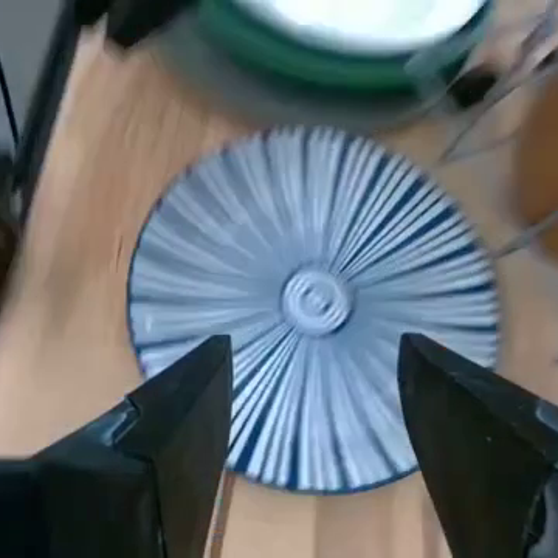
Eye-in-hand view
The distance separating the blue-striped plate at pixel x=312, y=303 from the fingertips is 8 in.
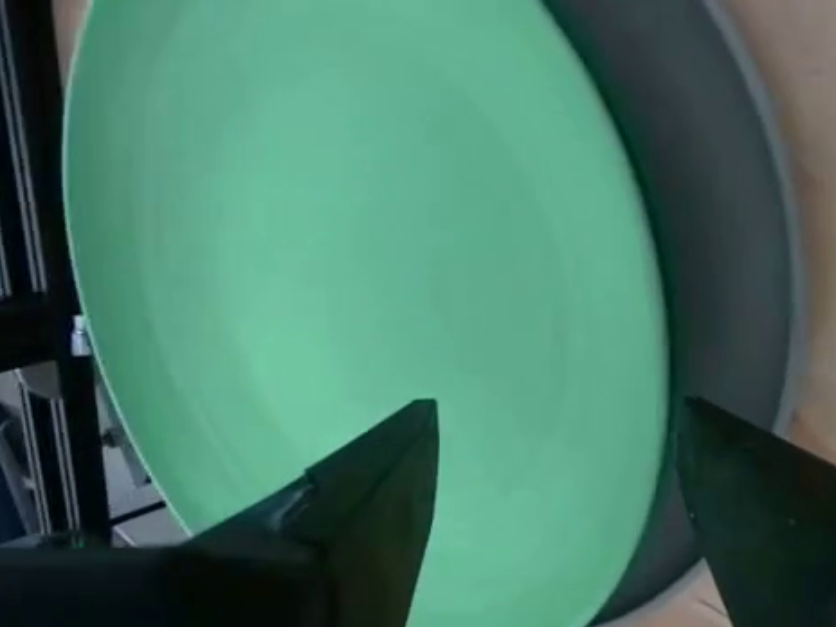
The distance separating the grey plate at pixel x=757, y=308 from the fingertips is 3 in.
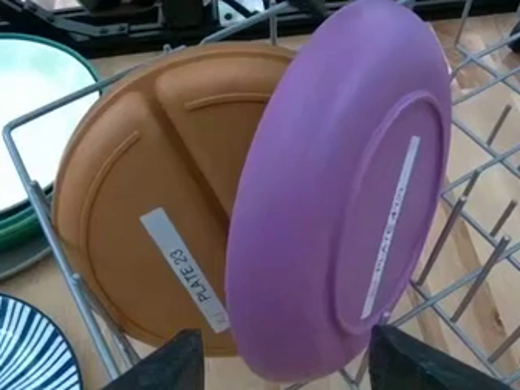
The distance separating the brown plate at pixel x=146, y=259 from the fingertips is 6 in.
